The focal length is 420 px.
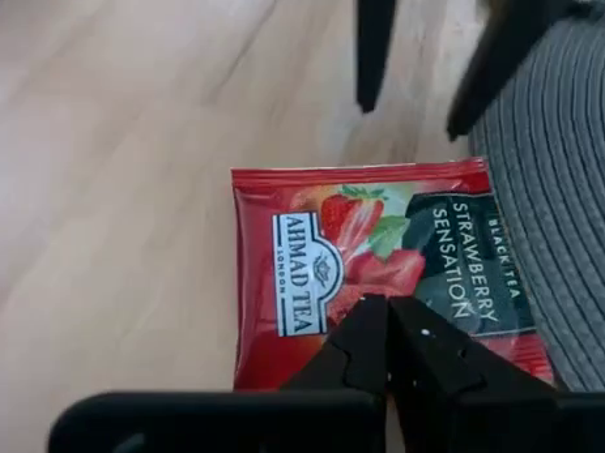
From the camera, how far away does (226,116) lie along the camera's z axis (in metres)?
0.14

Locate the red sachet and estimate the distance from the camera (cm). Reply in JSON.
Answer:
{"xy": [371, 268], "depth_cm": 10.9}

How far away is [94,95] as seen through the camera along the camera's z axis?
0.15 meters

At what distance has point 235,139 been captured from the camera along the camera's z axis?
135 millimetres

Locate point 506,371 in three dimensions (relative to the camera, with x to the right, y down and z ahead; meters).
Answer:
(0.031, 0.022, 0.062)

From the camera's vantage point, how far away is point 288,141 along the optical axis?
134 millimetres

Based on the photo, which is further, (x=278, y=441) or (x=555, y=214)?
(x=555, y=214)

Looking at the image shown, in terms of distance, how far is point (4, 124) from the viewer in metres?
0.14

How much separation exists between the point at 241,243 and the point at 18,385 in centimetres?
5.8

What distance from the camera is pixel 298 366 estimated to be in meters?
0.10

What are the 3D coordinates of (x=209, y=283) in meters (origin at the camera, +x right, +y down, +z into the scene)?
(-0.023, 0.014, 0.111)

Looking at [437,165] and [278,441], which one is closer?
[278,441]

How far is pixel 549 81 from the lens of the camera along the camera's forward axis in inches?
5.64

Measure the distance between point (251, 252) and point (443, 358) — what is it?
59 millimetres

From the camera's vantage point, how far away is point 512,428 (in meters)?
0.04

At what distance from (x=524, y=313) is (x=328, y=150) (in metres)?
0.07

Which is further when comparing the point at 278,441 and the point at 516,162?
the point at 516,162

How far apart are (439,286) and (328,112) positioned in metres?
0.07
